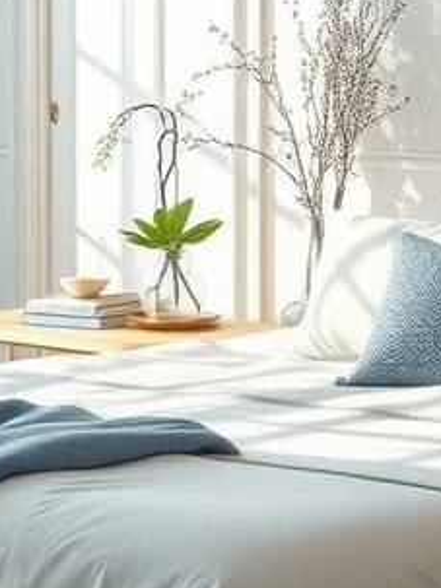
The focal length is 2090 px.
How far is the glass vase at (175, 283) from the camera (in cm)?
552.7
